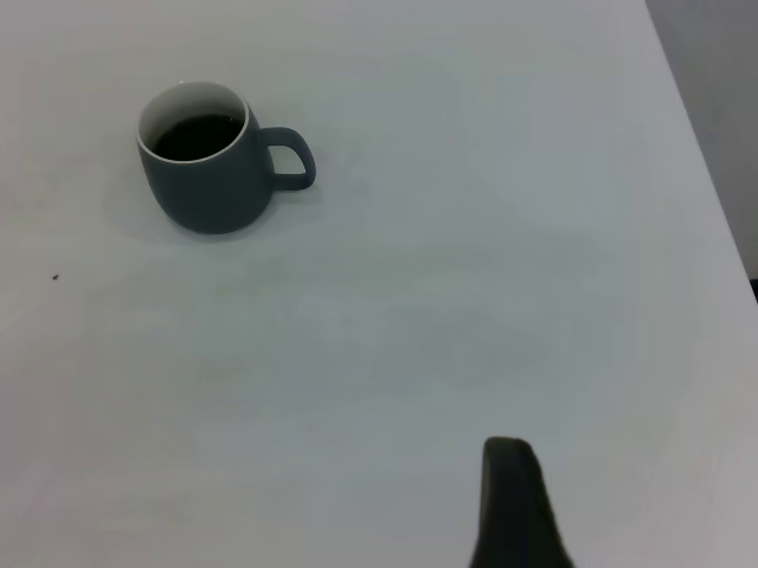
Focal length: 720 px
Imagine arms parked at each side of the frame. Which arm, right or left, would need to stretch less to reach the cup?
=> Left
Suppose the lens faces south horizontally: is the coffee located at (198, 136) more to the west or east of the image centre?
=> East
